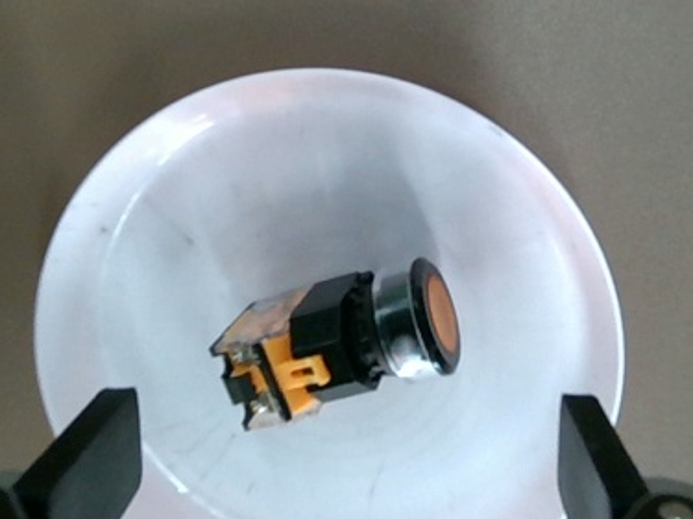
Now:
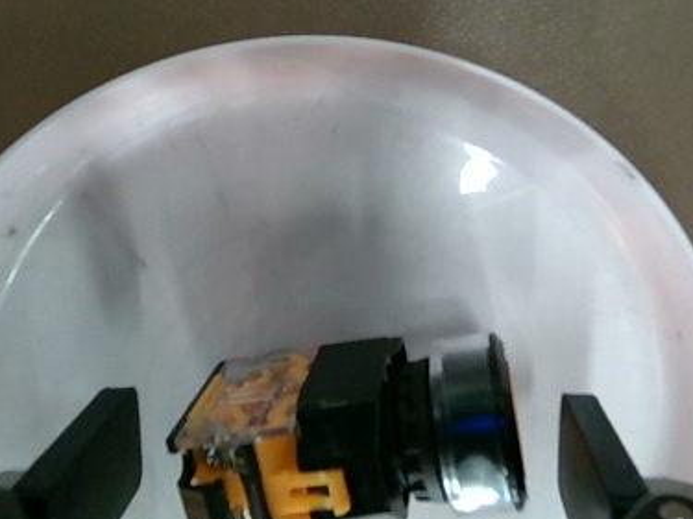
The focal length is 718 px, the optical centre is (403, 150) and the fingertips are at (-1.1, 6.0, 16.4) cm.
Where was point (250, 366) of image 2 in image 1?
[270, 302]
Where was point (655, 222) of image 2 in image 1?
[536, 171]
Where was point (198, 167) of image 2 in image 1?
[216, 170]
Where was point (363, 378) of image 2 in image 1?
[333, 297]
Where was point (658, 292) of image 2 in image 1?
[554, 220]
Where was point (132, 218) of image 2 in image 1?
[178, 211]
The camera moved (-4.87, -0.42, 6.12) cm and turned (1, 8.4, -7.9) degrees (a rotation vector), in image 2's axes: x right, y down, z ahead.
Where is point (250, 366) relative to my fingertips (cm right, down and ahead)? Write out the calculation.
In image 1: (270, 302)
Lens distortion: small
Corrected for the turn = (270, 302) rotated by (-1, -8.4, 7.9) degrees = (135, 294)
Parallax in x = 135 - 250 = -115 px
Pixels from centre = 135 - 403 = -268 px
Depth = (focal length · move right - pixels from centre · move ahead) / parallax = (718 · (-4.87) - (-268) · 6.12) / (-115) = (-3496.66 - (-1640.16)) / (-115) = -1856.5 / (-115) = 16.1 cm
Right of the camera = (x - centre x) · depth / focal length = (250 - 403) · 16.1 / 718 = -3.4 cm
Down from the camera = (y - centre y) · depth / focal length = (366 - 150) · 16.1 / 718 = 4.8 cm
From the fingertips = (right, down, depth) - fingertips = (-3.4, 4.8, 16.1) - (-1.1, 6.0, 16.4) = (-2.3, -1.2, -0.3) cm
Between the fingers? maybe
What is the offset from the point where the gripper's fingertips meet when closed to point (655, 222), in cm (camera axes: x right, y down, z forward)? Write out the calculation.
In image 1: (536, 171)
Lens distortion: small
Corrected for the turn = (536, 171) rotated by (-1, -8.4, 7.9) degrees = (425, 194)
Parallax in x = 425 - 655 = -230 px
Pixels from centre = 425 - 403 = 22 px
Depth = (focal length · move right - pixels from centre · move ahead) / parallax = (718 · (-4.87) - 22 · 6.12) / (-230) = (-3496.66 - 134.64) / (-230) = -3631.3 / (-230) = 15.8 cm
Right of the camera = (x - centre x) · depth / focal length = (655 - 403) · 15.8 / 718 = 5.5 cm
Down from the camera = (y - centre y) · depth / focal length = (222 - 150) · 15.8 / 718 = 1.6 cm
From the fingertips = (right, down, depth) - fingertips = (5.5, 1.6, 15.8) - (-1.1, 6.0, 16.4) = (6.6, -4.4, -0.6) cm
Between the fingers? no
